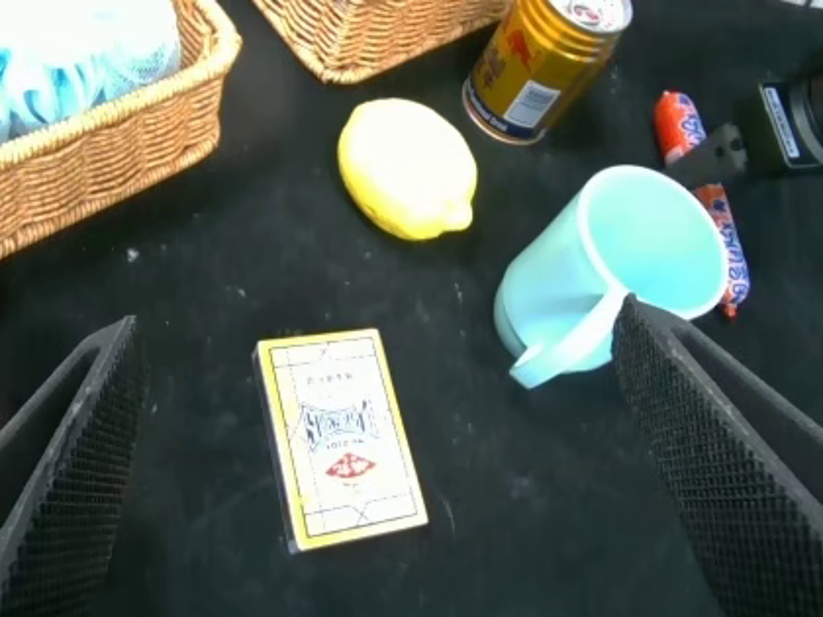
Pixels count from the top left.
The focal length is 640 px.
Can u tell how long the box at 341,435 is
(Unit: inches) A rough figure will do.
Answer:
Somewhere around 4 inches.
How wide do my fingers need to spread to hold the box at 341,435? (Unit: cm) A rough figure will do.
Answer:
That'd be about 6 centimetres.
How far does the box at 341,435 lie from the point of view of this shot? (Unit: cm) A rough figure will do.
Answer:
Its depth is about 29 centimetres.
